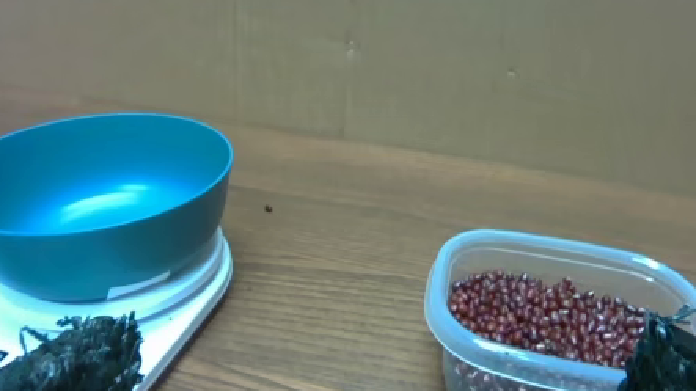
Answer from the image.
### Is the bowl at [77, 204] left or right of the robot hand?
left

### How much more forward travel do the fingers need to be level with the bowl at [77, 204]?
10.0 in

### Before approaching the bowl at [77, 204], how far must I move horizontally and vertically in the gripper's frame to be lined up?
left: 9.2 in and down: 4.6 in

